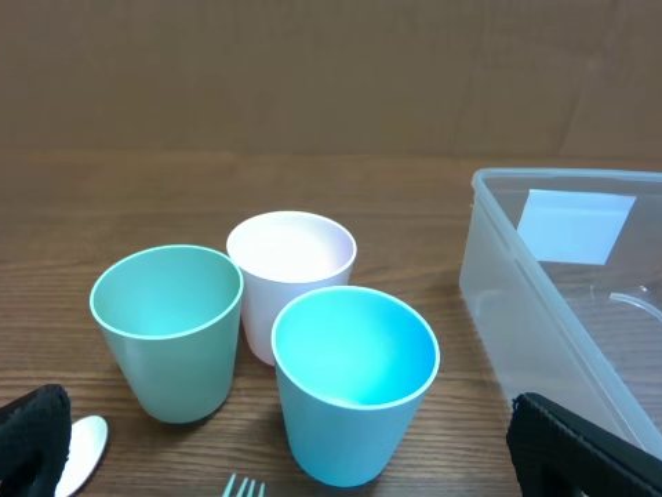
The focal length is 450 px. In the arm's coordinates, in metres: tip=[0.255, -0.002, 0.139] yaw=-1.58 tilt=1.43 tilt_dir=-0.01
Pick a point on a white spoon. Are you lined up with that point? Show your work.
White spoon: at (91, 427)
Going straight down, the gripper lands: below the image
Gap right in the image ≈ -0.109 m
Gap up in the image ≈ 0.092 m
Image right, in the arm's axes = (cos(yaw), sin(yaw)) = (cos(-1.58), sin(-1.58)) = (-0.009, -1.000)
Image up, in the arm's axes = (-sin(yaw), cos(yaw)) = (1.000, -0.009)
Move = gap right * image right + gap up * image up = -0.109 * (-0.009, -1.000) + 0.092 * (1.000, -0.009) = (0.093, 0.108) m
New position = tip + move = (0.255, -0.002) + (0.093, 0.108) = (0.348, 0.106) m
Distance to move = sqrt(0.093^2 + 0.108^2) = 0.143 m
Lined up (within 0.02 m)? 0.143 >= 0.02, so no
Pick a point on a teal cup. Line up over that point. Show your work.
Teal cup: at (164, 296)
Going straight down, the gripper lands: below the image
Gap right in the image ≈ -0.076 m
Gap up in the image ≈ 0.153 m
Image right, in the arm's axes = (cos(yaw), sin(yaw)) = (cos(-1.58), sin(-1.58)) = (-0.009, -1.000)
Image up, in the arm's axes = (-sin(yaw), cos(yaw)) = (1.000, -0.009)
Move = gap right * image right + gap up * image up = -0.076 * (-0.009, -1.000) + 0.153 * (1.000, -0.009) = (0.154, 0.075) m
New position = tip + move = (0.255, -0.002) + (0.154, 0.075) = (0.409, 0.073) m
Distance to move = sqrt(0.154^2 + 0.075^2) = 0.171 m
Lined up already (within 0.02 m)? 0.171 >= 0.02, so no
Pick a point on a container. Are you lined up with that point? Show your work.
Container: at (597, 271)
Going straight down, the gripper lands: below the image
Gap right in the image ≈ 0.256 m
Gap up in the image ≈ 0.235 m
Image right, in the arm's axes = (cos(yaw), sin(yaw)) = (cos(-1.58), sin(-1.58)) = (-0.009, -1.000)
Image up, in the arm's axes = (-sin(yaw), cos(yaw)) = (1.000, -0.009)
Move = gap right * image right + gap up * image up = 0.256 * (-0.009, -1.000) + 0.235 * (1.000, -0.009) = (0.233, -0.258) m
New position = tip + move = (0.255, -0.002) + (0.233, -0.258) = (0.488, -0.260) m
Distance to move = sqrt(0.233^2 + (-0.258)^2) = 0.348 m
Lined up (within 0.02 m)? 0.348 >= 0.02, so no
